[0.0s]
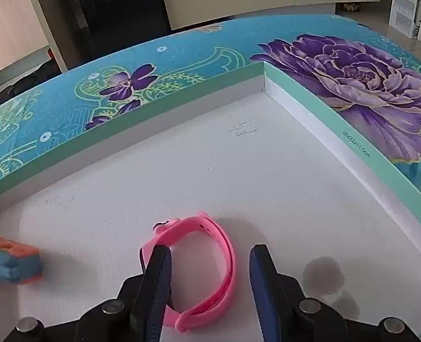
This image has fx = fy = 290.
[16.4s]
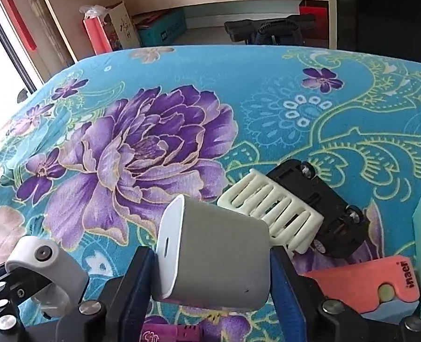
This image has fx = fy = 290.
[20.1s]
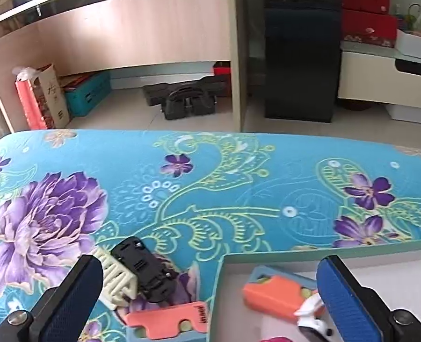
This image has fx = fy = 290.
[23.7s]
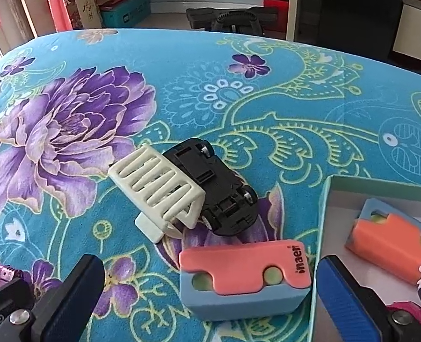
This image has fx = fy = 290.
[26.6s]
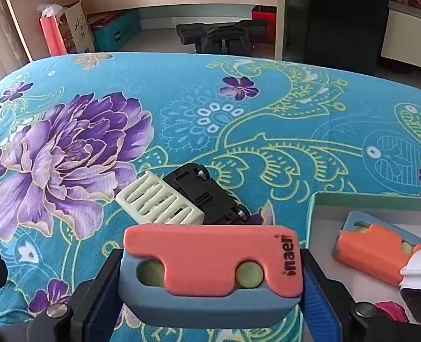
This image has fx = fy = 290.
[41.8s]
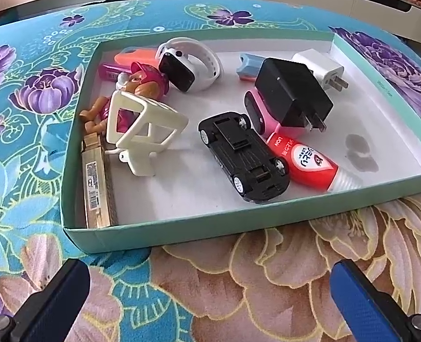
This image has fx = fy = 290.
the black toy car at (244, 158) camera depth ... 0.179m
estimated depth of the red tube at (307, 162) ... 0.185m
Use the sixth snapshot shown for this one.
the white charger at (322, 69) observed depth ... 0.252m
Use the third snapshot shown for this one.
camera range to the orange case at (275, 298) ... 0.208m
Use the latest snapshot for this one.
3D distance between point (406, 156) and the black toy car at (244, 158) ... 0.166m
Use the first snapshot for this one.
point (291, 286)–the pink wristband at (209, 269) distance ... 0.075m
